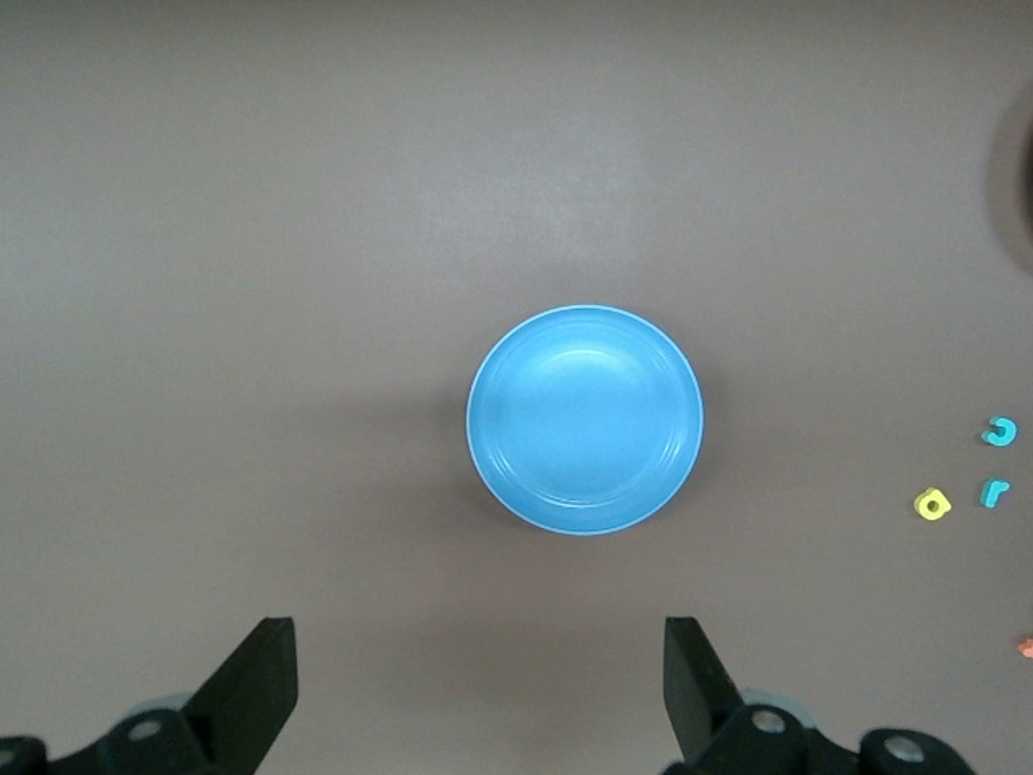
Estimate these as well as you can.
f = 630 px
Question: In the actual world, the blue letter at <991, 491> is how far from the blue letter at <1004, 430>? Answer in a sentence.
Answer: The distance separating the blue letter at <991, 491> and the blue letter at <1004, 430> is roughly 56 millimetres.

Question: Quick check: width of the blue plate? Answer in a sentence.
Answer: The span of the blue plate from edge to edge is 197 millimetres.

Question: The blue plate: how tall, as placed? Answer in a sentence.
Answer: As it sits, the blue plate is 22 millimetres tall.

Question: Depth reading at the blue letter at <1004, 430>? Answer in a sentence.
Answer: From the viewpoint of this photo, the blue letter at <1004, 430> is 537 millimetres away.

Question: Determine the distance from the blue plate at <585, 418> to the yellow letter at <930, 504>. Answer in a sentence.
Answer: The blue plate at <585, 418> and the yellow letter at <930, 504> are 320 millimetres apart.

